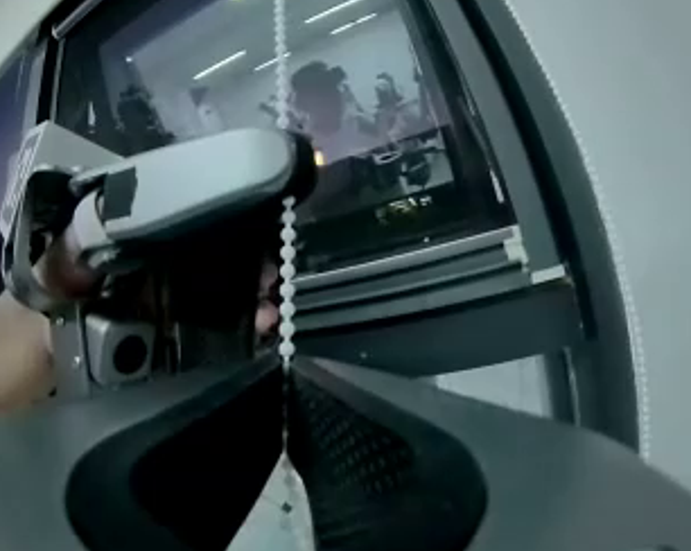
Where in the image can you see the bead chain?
(287, 278)

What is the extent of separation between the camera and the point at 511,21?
28.4cm

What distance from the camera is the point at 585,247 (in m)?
0.289

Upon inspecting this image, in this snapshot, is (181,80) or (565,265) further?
(181,80)

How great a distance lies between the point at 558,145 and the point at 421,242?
0.170 metres

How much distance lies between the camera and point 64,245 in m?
0.125

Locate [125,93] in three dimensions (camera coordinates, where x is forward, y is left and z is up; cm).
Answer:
(49.9, 41.6, 33.3)

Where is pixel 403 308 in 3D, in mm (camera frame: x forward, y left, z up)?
(366, -60, -35)

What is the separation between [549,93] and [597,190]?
0.102 m

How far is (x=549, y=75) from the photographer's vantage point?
28.0 centimetres

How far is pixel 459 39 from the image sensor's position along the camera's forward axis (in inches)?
12.66

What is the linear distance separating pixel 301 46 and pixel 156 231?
1.396ft

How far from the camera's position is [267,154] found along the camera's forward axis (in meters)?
0.099

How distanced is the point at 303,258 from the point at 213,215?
31.1 centimetres

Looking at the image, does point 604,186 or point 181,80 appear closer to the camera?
point 604,186

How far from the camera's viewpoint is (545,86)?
0.284 metres

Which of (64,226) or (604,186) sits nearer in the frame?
(64,226)

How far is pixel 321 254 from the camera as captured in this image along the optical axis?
1.350 ft
